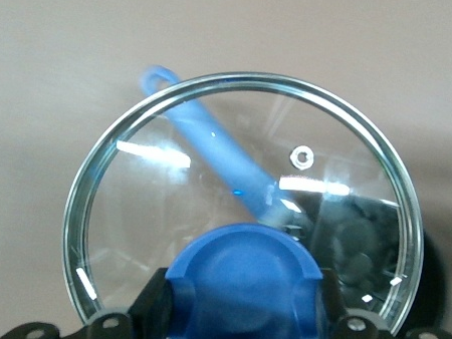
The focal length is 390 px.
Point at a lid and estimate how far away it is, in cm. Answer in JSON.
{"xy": [229, 148], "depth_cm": 22.3}
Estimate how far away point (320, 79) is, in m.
0.42
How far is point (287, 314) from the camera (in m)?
0.14
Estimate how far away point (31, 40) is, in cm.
42.6
